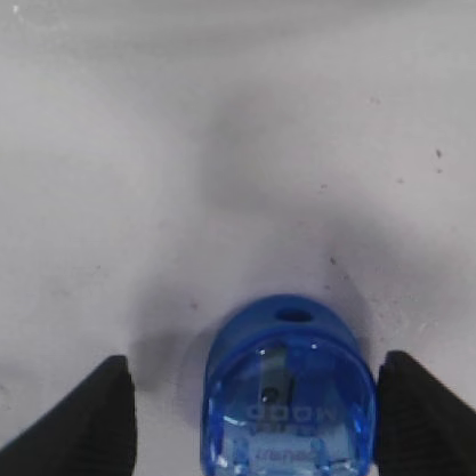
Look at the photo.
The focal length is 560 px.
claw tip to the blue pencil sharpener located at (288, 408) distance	12mm
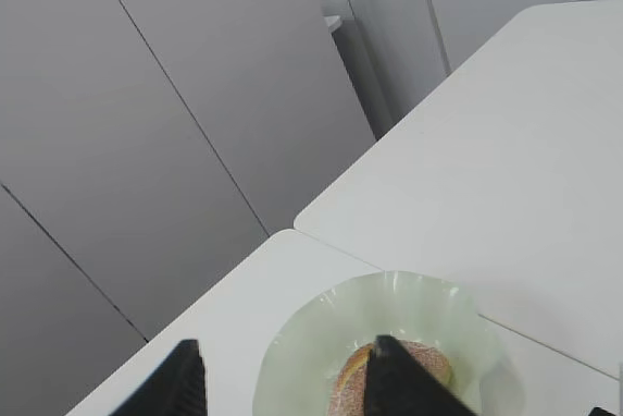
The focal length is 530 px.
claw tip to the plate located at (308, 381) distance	426mm
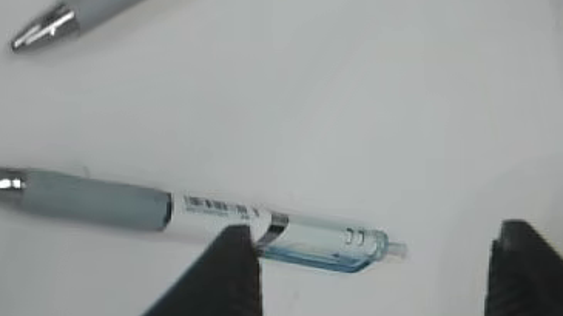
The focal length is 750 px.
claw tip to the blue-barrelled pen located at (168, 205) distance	110mm
